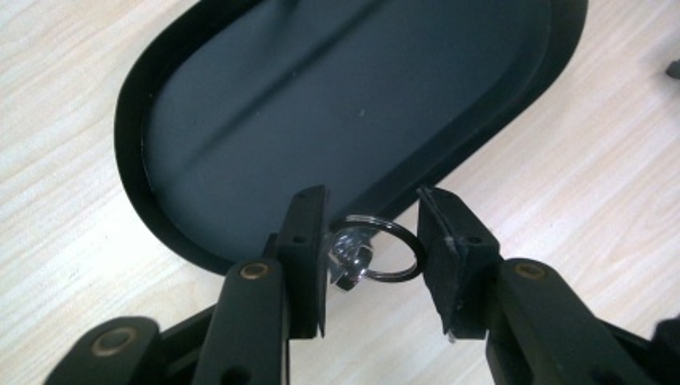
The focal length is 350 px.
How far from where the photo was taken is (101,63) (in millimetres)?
198

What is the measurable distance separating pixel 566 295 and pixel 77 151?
9.43 inches

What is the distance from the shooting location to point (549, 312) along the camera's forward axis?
6.0 cm

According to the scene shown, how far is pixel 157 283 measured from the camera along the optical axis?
0.209m

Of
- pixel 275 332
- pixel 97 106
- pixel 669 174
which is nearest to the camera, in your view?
pixel 275 332

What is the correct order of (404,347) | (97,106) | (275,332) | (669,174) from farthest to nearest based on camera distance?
(669,174) → (404,347) → (97,106) → (275,332)

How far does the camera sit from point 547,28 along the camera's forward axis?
23.8 cm

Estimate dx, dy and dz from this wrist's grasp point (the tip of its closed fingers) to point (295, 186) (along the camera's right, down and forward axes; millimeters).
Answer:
(-37, -11, 105)

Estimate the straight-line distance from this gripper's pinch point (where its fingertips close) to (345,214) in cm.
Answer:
11.1

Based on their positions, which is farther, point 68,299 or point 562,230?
point 562,230

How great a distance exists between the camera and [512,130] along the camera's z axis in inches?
9.39

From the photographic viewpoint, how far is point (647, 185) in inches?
10.14

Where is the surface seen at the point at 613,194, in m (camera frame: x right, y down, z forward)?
(0.201, 0.002, 0.254)

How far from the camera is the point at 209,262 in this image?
202mm

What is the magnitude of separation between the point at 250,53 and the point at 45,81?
0.377 ft

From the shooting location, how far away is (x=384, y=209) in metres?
0.226

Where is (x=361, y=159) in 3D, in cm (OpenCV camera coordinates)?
(1.4, -2.1, 22.4)

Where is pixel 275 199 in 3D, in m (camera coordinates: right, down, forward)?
(-0.041, 0.004, 0.217)

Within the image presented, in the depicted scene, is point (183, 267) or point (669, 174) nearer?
point (183, 267)

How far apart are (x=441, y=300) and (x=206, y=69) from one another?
0.617ft

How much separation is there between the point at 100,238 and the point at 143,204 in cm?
4.2

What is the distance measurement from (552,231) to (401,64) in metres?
0.159

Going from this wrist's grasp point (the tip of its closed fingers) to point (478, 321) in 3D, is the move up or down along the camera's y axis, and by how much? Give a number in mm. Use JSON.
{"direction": "down", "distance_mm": 23}

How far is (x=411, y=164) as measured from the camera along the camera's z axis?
22.9 centimetres

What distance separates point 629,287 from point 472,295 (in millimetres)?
266

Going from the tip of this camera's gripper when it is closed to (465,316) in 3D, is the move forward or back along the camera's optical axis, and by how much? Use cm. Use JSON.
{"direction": "back", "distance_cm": 3.3}

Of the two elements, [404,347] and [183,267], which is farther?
[404,347]
